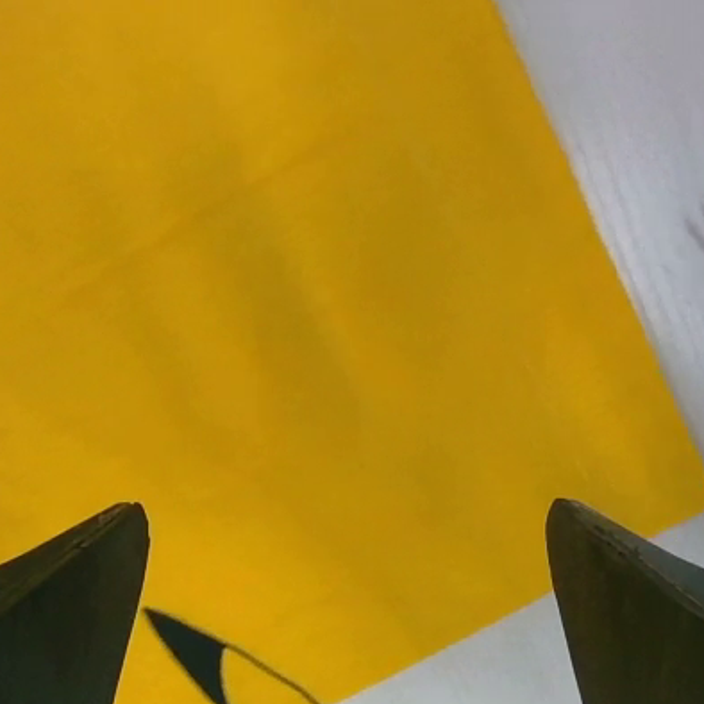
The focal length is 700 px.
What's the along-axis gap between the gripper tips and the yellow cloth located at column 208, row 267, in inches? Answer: 4.5 in along the approach axis.
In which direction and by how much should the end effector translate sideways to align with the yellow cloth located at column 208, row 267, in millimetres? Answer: For the yellow cloth located at column 208, row 267: 47 mm to the left.
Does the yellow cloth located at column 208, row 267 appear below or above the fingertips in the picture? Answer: The yellow cloth located at column 208, row 267 appears above the fingertips in the picture.
